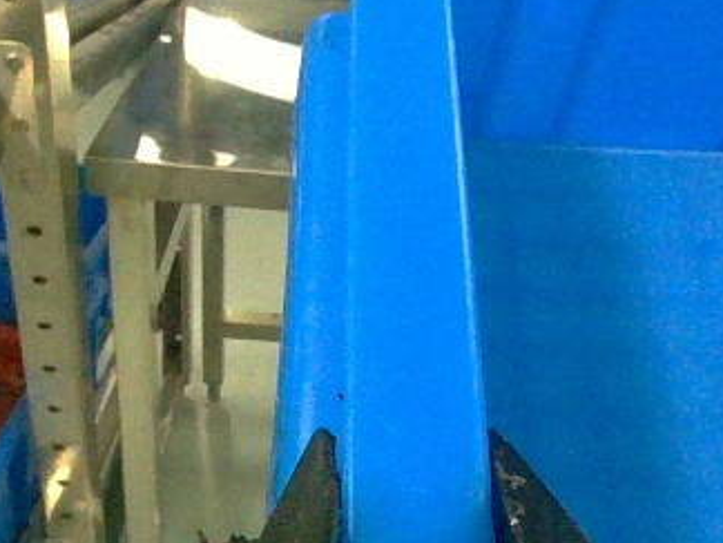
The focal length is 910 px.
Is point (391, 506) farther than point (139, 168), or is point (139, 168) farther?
point (139, 168)

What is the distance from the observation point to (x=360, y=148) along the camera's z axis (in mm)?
108

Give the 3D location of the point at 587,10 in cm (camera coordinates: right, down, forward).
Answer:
(6.6, -7.7, 26.4)

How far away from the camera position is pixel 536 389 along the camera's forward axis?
266 millimetres

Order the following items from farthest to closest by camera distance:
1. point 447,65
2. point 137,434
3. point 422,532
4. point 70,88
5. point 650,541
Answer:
point 137,434 → point 70,88 → point 650,541 → point 447,65 → point 422,532

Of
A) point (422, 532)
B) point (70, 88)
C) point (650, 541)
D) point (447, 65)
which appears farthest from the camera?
point (70, 88)

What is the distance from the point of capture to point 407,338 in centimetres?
9.4

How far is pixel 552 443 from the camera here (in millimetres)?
257

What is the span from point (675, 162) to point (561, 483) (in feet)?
0.41

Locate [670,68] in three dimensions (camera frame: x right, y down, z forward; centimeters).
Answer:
(9.7, -6.4, 28.5)

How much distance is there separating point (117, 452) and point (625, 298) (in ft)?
2.76

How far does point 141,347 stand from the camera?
0.90 meters

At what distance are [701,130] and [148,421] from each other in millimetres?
748

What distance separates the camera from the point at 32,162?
685 mm

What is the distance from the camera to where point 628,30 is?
0.27 meters

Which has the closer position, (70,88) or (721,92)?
(721,92)

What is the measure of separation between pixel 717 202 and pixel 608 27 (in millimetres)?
74

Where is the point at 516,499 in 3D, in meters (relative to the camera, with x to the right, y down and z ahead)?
(0.014, 0.021, 0.082)

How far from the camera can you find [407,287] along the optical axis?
9.7 cm

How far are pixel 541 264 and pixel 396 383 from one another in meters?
0.20

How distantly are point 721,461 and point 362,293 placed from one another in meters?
0.20

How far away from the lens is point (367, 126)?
11.0 cm

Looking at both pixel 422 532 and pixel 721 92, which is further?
pixel 721 92
